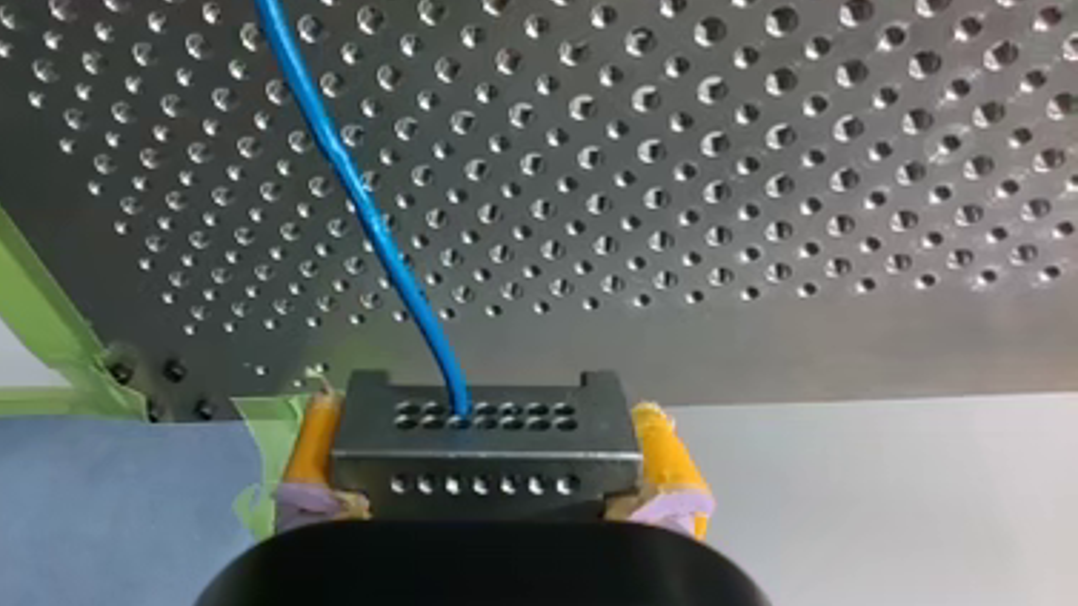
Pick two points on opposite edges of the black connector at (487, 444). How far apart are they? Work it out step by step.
Actual size ≈ 4.1 cm
Edges: (333, 443), (639, 446)
Size in pixels = √((639 - 333)² + (446 - 443)²) = 306 px
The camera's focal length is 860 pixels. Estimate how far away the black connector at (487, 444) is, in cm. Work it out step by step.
Depth = focal length × actual size / size in pixels = 860 × 4.1 / 306 = 11.5 cm
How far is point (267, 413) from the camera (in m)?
0.427
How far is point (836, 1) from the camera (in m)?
0.244
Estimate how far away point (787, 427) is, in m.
0.615
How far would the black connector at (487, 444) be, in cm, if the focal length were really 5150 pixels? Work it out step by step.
Depth = focal length × actual size / size in pixels = 5150 × 4.1 / 306 = 69.0 cm
